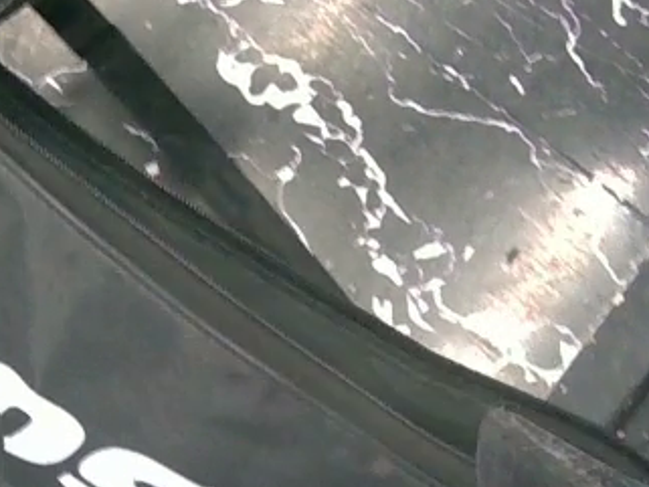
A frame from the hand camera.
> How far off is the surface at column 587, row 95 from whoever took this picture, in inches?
~15.9 in.
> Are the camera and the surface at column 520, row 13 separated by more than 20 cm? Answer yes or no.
Yes.
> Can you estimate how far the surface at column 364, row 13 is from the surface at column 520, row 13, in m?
~0.069 m.
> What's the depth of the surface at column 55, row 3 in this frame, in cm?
~38.6 cm.
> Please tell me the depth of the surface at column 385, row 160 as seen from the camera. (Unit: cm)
~39.2 cm.
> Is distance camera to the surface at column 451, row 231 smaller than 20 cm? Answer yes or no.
No.
